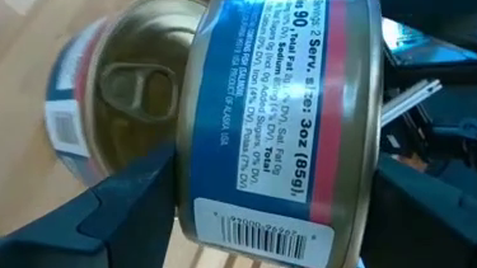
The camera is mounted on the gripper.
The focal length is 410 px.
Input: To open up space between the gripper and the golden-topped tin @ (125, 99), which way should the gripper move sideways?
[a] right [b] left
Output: [a] right
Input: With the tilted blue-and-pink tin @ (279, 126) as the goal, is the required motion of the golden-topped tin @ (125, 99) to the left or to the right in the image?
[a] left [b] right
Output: [b] right
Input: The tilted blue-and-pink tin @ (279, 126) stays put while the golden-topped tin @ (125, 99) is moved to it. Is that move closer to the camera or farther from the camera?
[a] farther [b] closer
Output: [b] closer
